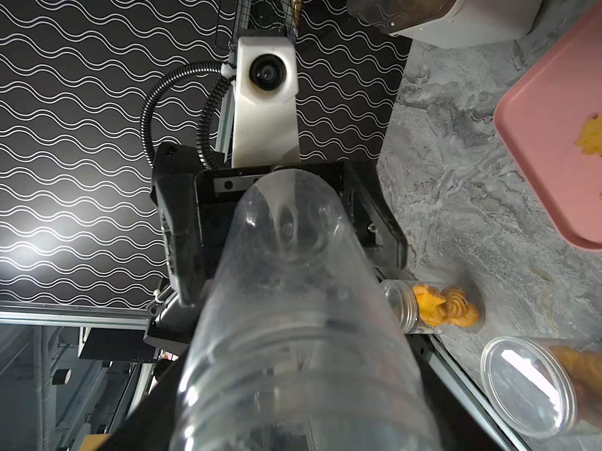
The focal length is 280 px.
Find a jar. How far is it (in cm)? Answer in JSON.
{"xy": [429, 307], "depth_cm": 38.5}
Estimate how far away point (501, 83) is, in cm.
40.5
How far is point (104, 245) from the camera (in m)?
0.671
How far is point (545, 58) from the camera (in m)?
0.339
